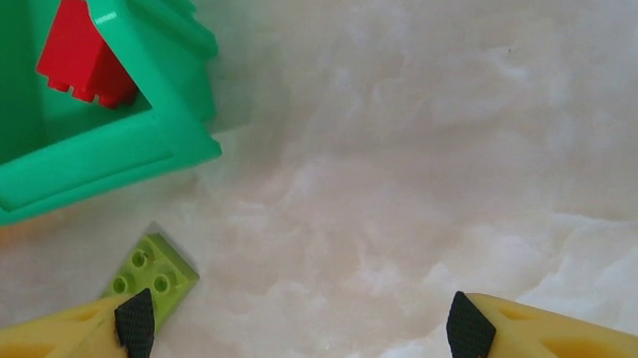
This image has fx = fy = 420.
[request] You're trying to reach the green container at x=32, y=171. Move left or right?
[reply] I'm going with left.
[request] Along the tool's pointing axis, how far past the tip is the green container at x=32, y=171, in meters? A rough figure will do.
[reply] About 0.09 meters along the axis.
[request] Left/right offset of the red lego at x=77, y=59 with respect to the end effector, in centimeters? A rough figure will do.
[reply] About 10 centimeters to the left, I think.
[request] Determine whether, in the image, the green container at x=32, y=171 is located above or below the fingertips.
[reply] The green container at x=32, y=171 appears above the fingertips in the image.
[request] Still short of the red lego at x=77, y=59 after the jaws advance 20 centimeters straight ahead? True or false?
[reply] false
